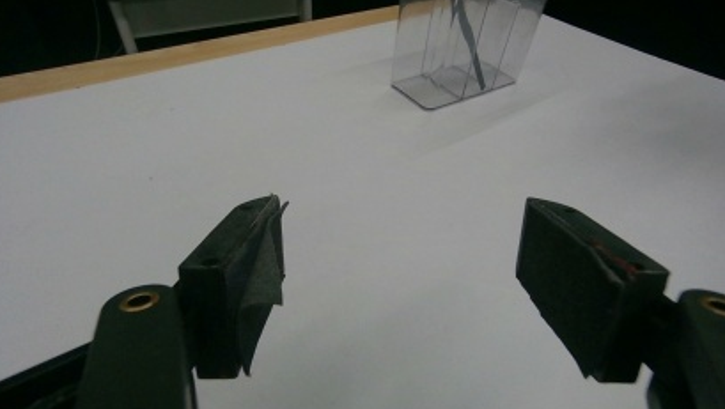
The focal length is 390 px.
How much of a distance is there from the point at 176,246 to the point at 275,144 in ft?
0.395

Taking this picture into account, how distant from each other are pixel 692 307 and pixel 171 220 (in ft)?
0.953

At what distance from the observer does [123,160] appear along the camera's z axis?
0.328 metres

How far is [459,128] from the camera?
367 millimetres

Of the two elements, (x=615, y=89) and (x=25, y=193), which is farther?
(x=615, y=89)

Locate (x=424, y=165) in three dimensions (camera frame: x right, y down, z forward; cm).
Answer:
(5.3, -3.3, 32.6)

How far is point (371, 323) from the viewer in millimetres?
224

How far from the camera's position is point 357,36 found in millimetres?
509

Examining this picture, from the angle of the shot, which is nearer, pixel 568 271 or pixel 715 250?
pixel 568 271

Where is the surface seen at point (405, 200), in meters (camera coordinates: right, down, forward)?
(0.033, -0.003, 0.295)

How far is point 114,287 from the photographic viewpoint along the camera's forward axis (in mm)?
222

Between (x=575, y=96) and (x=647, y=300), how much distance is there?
1.384 feet

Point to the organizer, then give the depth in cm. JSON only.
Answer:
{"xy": [465, 43], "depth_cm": 35.9}

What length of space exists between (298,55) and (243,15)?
3.678ft

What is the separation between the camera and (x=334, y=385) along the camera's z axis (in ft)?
0.652

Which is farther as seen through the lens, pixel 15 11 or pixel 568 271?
pixel 15 11

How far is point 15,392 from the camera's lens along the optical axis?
0.055 metres

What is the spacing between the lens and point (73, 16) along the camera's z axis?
1366 mm
